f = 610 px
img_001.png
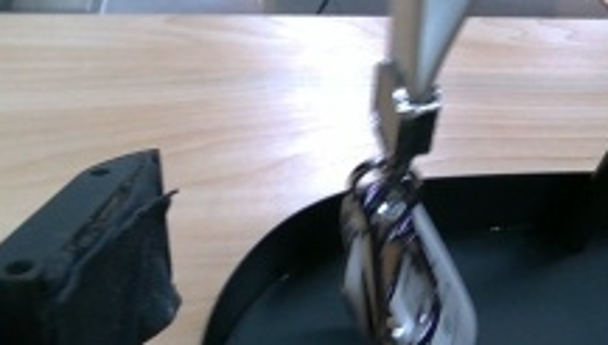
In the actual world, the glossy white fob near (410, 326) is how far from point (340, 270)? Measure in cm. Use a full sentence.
In the real scene, the glossy white fob near (410, 326) and point (340, 270) are separated by 6.7 cm, point to point.
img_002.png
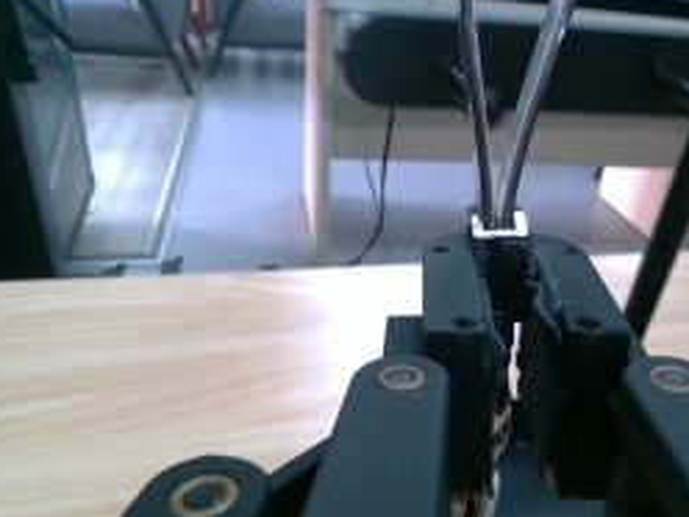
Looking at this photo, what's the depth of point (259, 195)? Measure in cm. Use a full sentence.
In camera coordinates, point (259, 195) has a depth of 211.0 cm.
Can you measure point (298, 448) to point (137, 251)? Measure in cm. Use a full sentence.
The 3D distance between point (298, 448) and point (137, 251) comes to 154.6 cm.
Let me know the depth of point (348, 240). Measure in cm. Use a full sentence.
Point (348, 240) lies at roughly 178.5 cm from the camera.
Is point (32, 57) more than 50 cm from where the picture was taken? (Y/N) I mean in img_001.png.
N.
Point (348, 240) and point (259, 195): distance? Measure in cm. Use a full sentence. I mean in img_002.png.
As the crow flies, point (348, 240) to point (259, 195) is 46.5 cm.
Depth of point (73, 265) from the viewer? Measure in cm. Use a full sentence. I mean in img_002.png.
The distance between the lens and point (73, 265) is 164.3 cm.
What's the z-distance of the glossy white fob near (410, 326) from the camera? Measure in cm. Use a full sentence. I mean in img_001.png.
The distance between the lens and the glossy white fob near (410, 326) is 15.3 cm.
